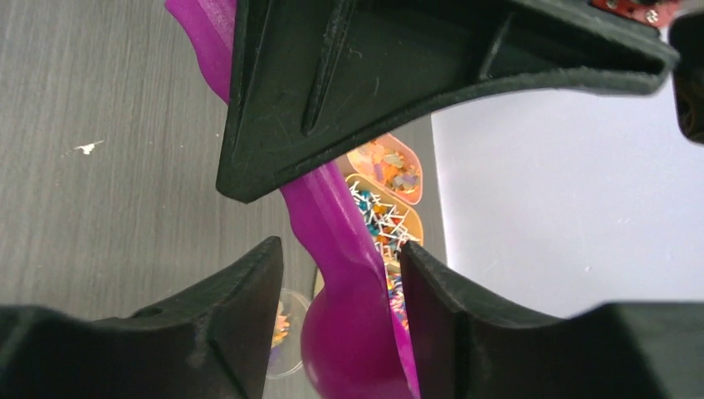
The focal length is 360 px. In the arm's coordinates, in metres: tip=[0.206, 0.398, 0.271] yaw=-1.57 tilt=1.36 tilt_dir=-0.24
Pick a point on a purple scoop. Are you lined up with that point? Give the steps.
Purple scoop: at (358, 351)
Where the gripper would land if it went straight down: (340, 247)
Error right in the image ≈ -0.004 m
Error up in the image ≈ -0.040 m
Image right, in the arm's axes = (cos(yaw), sin(yaw)) = (cos(-1.57), sin(-1.57)) = (0.001, -1.000)
Image up, in the arm's axes = (-sin(yaw), cos(yaw)) = (1.000, 0.001)
Move = error right * image right + error up * image up = -0.004 * (0.001, -1.000) + (-0.040) * (1.000, 0.001) = (-0.040, 0.004) m
Goal = tip + move = (0.206, 0.398) + (-0.040, 0.004) = (0.166, 0.402) m
Distance to move = sqrt((-0.040)^2 + 0.004^2) = 0.040 m
Lined up (within 0.02 m)? 0.040 >= 0.02, so no
